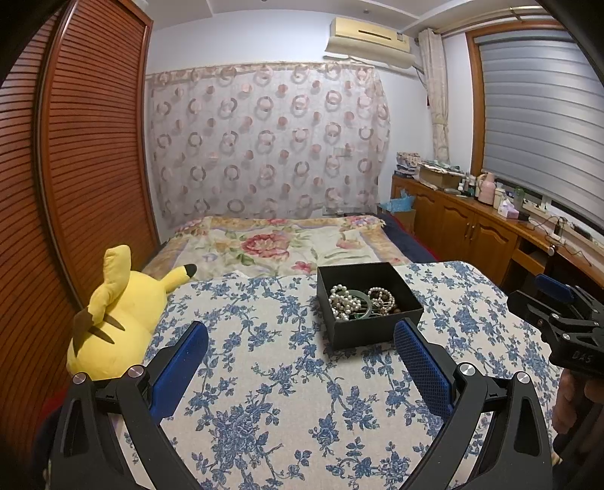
The depth at the spot at pixel (235,73) is 1.53 meters.
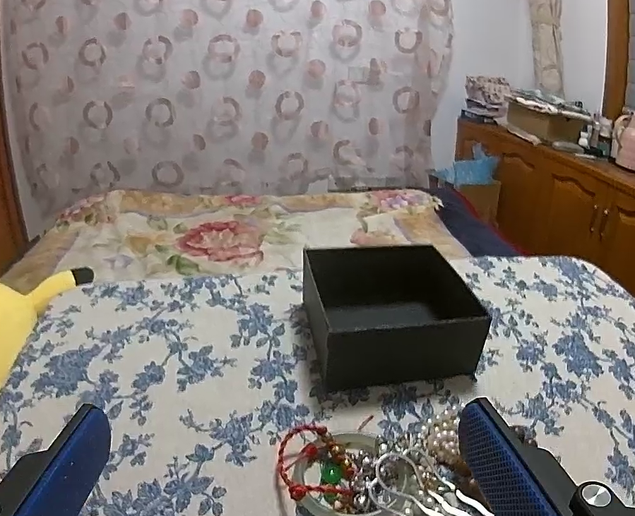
The depth at the spot at pixel (104,165) is 2.00 meters.
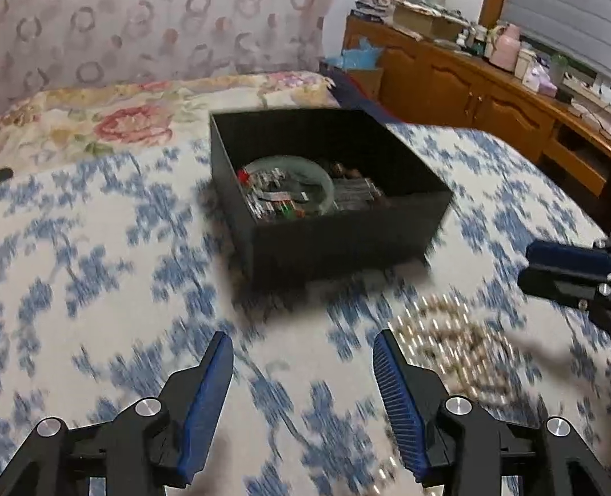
The depth at the spot at pixel (295,268) is 0.19 meters.
